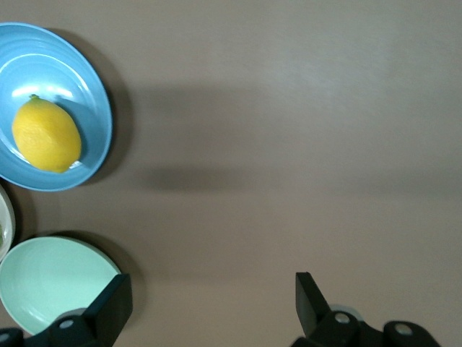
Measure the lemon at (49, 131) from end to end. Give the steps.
Actual span ≈ 6.8 cm
Opposite edges: (24, 157), (68, 113)
Span in pixels = sqrt((68 - 24)^2 + (157 - 113)^2) = 62 px
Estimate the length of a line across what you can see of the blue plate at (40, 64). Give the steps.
Actual span ≈ 18.9 cm
Opposite edges: (55, 35), (55, 190)
Span in pixels = 190 - 35 = 155 px
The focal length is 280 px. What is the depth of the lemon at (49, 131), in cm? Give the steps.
Distance from the camera = focal length * actual span / span in pixels = 280 * 6.8 / 62 = 30.7 cm
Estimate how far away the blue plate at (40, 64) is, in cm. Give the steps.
Distance from the camera = focal length * actual span / span in pixels = 280 * 18.9 / 155 = 34.1 cm
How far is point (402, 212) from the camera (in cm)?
36.9
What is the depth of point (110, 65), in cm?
33.6
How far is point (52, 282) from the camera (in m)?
0.429
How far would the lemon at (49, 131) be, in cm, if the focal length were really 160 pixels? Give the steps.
Distance from the camera = focal length * actual span / span in pixels = 160 * 6.8 / 62 = 17.5 cm
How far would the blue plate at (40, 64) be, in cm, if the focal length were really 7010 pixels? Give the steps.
Distance from the camera = focal length * actual span / span in pixels = 7010 * 18.9 / 155 = 854.8 cm
